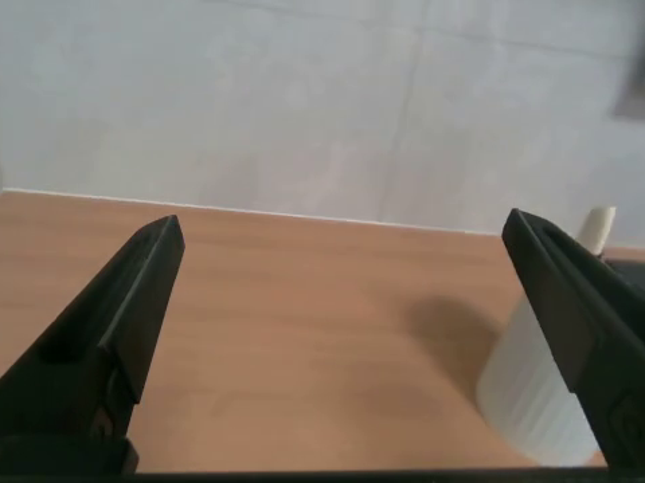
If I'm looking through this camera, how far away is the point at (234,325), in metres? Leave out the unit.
0.611

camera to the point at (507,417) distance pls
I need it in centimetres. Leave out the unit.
52.4

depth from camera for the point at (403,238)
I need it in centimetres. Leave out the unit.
93.9

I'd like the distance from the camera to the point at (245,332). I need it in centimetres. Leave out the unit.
60.5

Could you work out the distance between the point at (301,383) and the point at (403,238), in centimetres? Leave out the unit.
48.2

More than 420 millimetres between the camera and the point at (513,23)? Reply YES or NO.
YES

